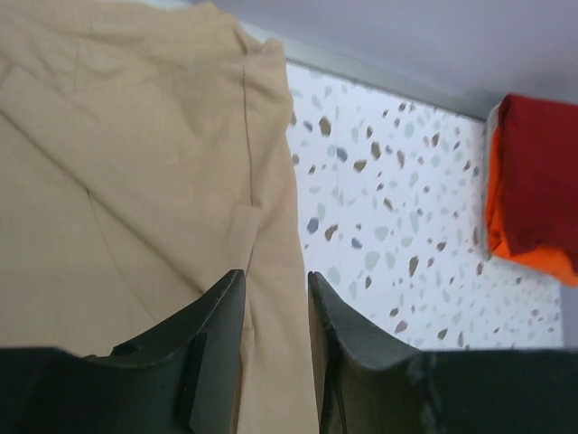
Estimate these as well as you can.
Is the point at (319, 309) more distant from the camera than 9 inches? Write 1 for yes and 0 for no.
0

Is the point at (267, 203) more distant from the camera than 20 inches? Write 1 for yes and 0 for no.
0

Is the long folded tan cloth t-shirt near (117, 163) more distant from the camera than 20 inches? Write 1 for yes and 0 for no.
0

Is the point at (277, 41) more distant from the camera than 20 inches? Write 1 for yes and 0 for no.
0

Is the point at (77, 75) more distant from the camera than 6 inches? Write 1 for yes and 0 for no.
1

Is the point at (357, 336) more distant from the camera than 5 inches? Write 1 for yes and 0 for no.
0

